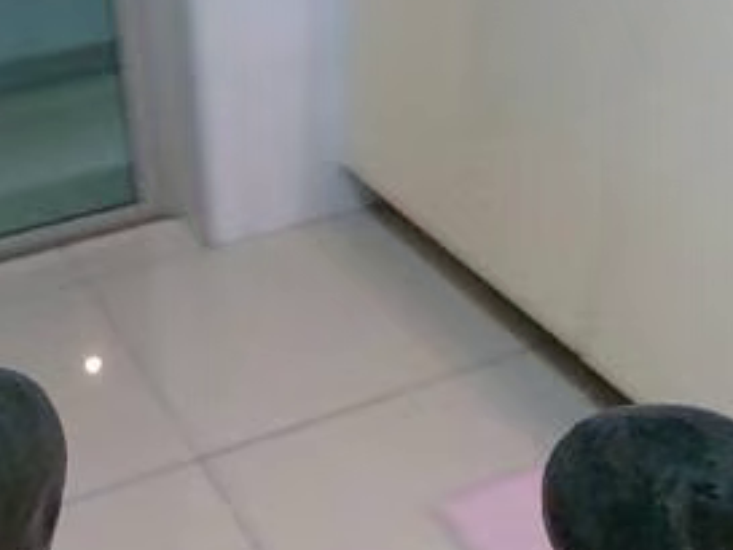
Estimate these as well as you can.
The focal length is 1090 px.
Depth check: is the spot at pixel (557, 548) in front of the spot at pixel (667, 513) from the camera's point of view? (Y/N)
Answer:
N
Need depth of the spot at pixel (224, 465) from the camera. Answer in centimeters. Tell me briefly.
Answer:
115.8 cm from the camera.
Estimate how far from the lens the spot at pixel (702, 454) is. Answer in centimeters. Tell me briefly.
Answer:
The depth is 8.7 cm.
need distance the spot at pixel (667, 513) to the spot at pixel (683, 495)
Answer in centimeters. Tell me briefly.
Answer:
My estimate is 0.2 cm.
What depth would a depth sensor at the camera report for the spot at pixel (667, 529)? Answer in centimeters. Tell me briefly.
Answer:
I'd say 8.6 cm.
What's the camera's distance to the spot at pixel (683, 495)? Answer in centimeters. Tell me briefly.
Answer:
About 8.5 cm from the camera.
